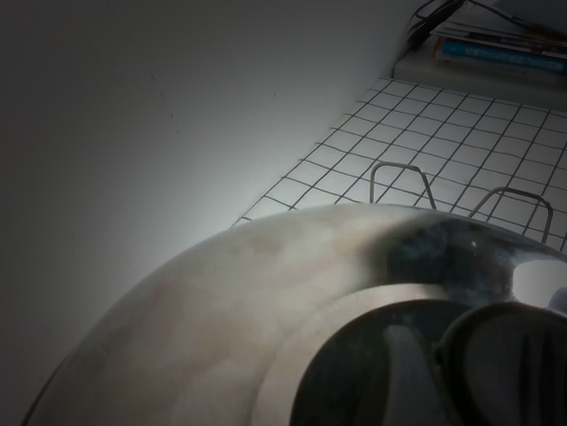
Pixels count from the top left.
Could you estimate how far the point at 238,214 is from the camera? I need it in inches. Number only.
28.6
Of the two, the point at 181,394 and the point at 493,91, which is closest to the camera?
point at 181,394
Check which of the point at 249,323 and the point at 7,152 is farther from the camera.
point at 7,152
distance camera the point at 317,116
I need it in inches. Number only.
34.5
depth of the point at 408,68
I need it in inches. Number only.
46.2
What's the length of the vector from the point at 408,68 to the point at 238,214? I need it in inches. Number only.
23.8
